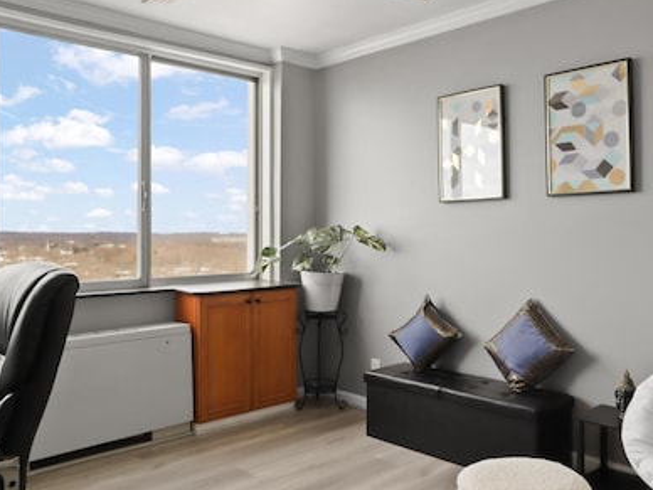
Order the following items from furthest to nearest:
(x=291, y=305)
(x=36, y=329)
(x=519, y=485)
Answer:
(x=291, y=305) > (x=519, y=485) > (x=36, y=329)

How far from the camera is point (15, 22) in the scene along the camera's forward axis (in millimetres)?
3671

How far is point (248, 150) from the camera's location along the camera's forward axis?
4936mm

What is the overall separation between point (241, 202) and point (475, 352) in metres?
2.09

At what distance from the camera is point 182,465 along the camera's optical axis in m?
3.55

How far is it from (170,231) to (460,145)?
6.71 feet

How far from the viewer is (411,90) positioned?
172 inches

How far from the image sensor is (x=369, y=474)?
3.40 meters

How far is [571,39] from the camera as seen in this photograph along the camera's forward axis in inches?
138

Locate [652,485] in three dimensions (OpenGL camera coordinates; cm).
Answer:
(116, -86, -227)

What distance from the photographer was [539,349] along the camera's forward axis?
3.47 m

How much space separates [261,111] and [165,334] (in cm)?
194

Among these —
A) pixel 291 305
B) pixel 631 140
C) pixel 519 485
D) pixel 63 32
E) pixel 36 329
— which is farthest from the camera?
pixel 291 305

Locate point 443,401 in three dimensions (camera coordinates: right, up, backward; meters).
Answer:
(0.64, -0.86, -3.50)

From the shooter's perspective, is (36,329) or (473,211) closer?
(36,329)

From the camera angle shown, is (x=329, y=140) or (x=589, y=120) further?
(x=329, y=140)

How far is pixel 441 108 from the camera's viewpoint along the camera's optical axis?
4.15 metres

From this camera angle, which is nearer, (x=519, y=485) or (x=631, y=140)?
(x=519, y=485)

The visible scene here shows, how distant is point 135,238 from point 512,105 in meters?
2.54

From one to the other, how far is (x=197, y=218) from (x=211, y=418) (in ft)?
4.62

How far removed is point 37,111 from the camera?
12.6ft

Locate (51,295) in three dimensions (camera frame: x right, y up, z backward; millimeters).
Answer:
(-682, -125, -1583)

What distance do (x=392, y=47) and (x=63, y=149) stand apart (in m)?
2.29
